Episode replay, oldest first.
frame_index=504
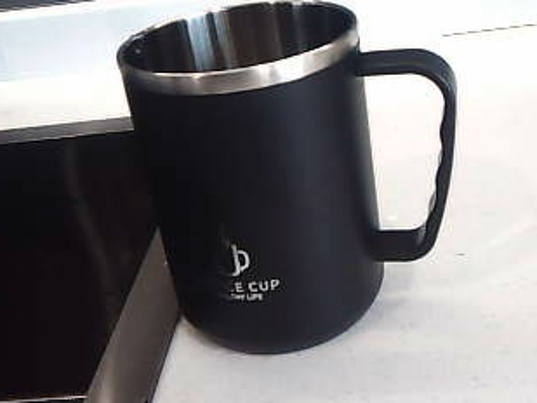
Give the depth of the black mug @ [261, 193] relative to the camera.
9.9 in
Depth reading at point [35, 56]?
24.6 in
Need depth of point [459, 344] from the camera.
11.0 in
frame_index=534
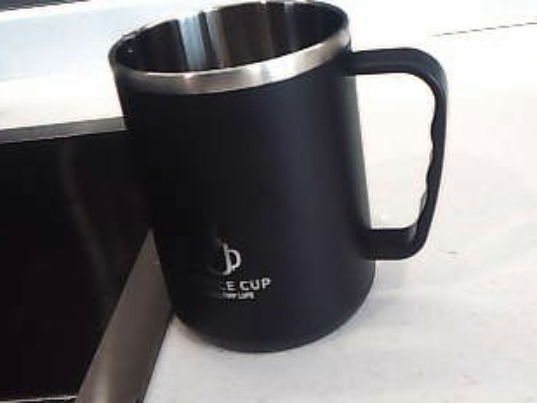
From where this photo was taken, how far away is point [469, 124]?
17.3 in
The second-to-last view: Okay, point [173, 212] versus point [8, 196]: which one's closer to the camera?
point [173, 212]
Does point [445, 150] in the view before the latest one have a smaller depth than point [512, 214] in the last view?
yes
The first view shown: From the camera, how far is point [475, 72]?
20.2 in
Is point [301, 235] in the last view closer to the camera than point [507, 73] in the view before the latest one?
yes
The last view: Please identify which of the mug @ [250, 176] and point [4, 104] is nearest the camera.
the mug @ [250, 176]
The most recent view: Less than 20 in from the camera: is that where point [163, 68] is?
yes
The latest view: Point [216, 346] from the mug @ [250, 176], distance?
3.1 in
